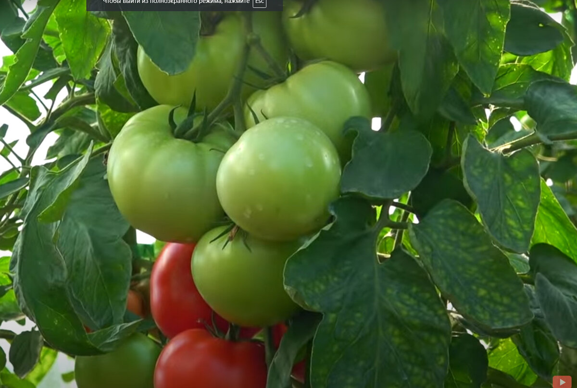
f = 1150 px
Operator: The dark green leaf seen at [369, 308] from the green stem seen at [235, 83], distance? Answer in inches.
Robot: 6.4 in
Operator: Compute the depth of the tomato leaf seen at [470, 267] in camera coordinates. Answer in inches.
Robot: 24.8 in
Operator: Find the distance between the green stem seen at [235, 83] and the camera. Answer in inches.
Robot: 27.1 in
Operator: Depth estimate for the large green tomato seen at [216, 63], please. Answer in inches.
Robot: 27.1 in
Operator: What's the z-distance of the point at [194, 329] from the camera? Answer in inches.
Robot: 31.5 in
Operator: How far does the camera sit from the dark green leaf seen at [369, 308]? Answer in inches.
Robot: 24.6 in
